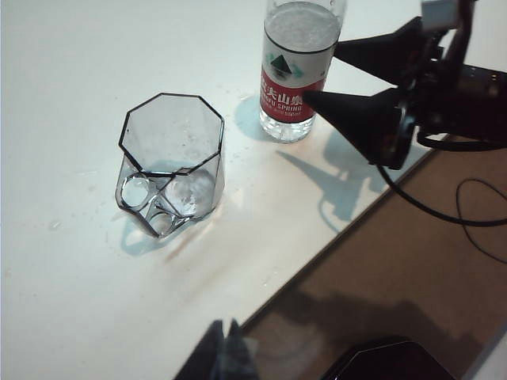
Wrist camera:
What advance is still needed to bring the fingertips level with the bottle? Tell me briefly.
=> Roughly 26.9 cm.
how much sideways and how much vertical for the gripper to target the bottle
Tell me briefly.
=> Go 3.7 cm right and 1.3 cm up.
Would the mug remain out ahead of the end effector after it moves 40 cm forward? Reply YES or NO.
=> NO
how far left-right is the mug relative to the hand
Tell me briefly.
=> For the mug: 8.7 cm left.
